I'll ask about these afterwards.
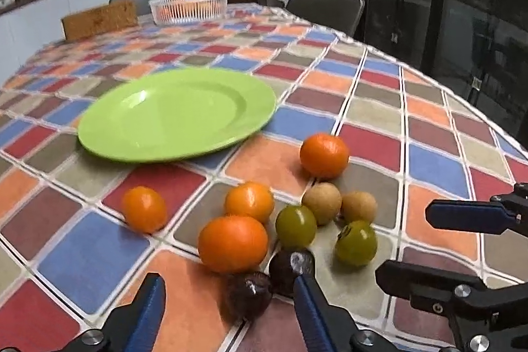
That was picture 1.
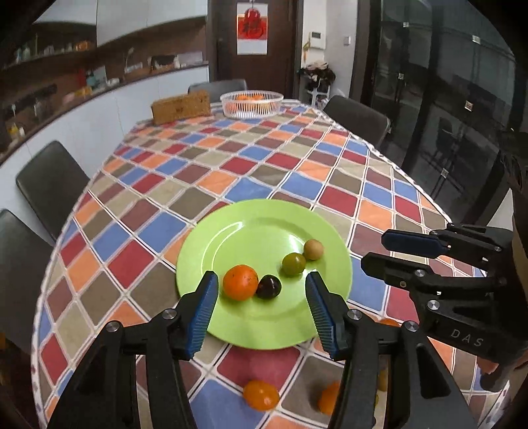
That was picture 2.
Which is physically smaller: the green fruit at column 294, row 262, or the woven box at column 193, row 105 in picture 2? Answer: green fruit
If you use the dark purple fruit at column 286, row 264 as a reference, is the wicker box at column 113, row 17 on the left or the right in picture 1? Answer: left
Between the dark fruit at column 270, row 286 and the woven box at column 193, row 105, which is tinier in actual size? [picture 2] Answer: dark fruit
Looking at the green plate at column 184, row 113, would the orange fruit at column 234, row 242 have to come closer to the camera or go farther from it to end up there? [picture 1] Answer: farther
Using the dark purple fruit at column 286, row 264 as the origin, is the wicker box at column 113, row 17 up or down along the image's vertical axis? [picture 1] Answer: up
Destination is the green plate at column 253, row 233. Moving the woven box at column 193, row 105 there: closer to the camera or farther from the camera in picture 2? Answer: closer
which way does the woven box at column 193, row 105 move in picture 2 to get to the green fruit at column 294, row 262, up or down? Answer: down
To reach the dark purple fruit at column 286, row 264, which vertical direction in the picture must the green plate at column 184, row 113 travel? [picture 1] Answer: down
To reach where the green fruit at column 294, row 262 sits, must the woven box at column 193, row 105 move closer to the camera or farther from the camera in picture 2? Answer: closer
